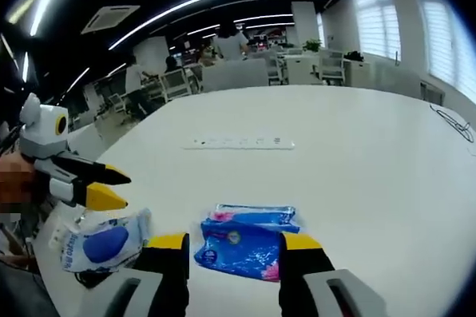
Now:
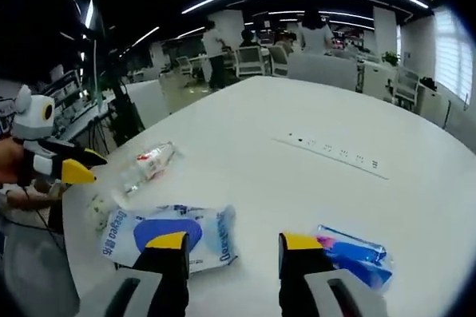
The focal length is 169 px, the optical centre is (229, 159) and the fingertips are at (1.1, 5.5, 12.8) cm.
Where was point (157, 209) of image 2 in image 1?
[98, 226]
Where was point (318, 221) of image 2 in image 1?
[218, 202]
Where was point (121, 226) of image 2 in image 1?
[75, 245]
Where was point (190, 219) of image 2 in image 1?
[120, 227]
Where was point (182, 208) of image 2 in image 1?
[114, 220]
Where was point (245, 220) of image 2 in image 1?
[159, 218]
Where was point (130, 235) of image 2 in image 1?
[81, 250]
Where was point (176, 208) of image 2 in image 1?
[111, 222]
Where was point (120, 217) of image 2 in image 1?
[73, 239]
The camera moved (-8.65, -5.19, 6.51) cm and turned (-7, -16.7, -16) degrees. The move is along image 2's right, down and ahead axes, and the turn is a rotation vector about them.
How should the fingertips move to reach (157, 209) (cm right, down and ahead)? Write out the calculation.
In image 1: (98, 226)
Lens distortion: too large to triangulate
Depth by eye ≈ 27.0 cm
Right of the camera ≈ -12.7 cm
Down from the camera ≈ 8.9 cm
Offset = (right, down, depth) - fingertips = (-12.7, 8.9, 27.0) - (1.1, 5.5, 12.8) = (-13.8, 3.4, 14.2) cm
Is that point where the fingertips would close? no
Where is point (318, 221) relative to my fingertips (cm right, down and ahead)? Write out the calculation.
In image 1: (218, 202)
Lens distortion: too large to triangulate
Depth by eye ≈ 21.9 cm
Right of the camera ≈ 13.5 cm
Down from the camera ≈ 9.5 cm
Offset = (right, down, depth) - fingertips = (13.5, 9.5, 21.9) - (1.1, 5.5, 12.8) = (12.4, 4.0, 9.1) cm
Is that point where the fingertips would close? no
